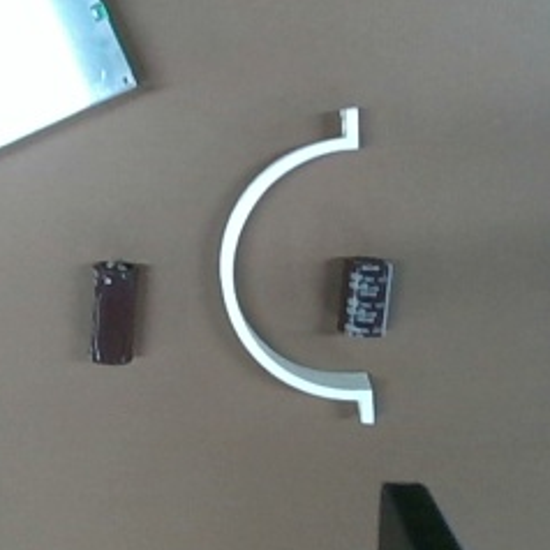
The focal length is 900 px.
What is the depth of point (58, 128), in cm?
57.5
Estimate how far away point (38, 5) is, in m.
0.53
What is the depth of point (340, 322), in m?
0.57
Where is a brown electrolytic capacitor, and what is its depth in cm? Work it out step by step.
Pixel: (114, 280)
Edge pixels: (113, 364), (116, 262)
Span in the image = sqrt((116 - 113)**2 + (364 - 262)**2) = 102 px
True span ~ 6.6 cm
Depth = focal length * true span / span in the image = 900 * 6.6 / 102 = 58.2 cm
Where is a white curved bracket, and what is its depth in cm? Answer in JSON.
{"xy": [326, 384], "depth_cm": 56.8}
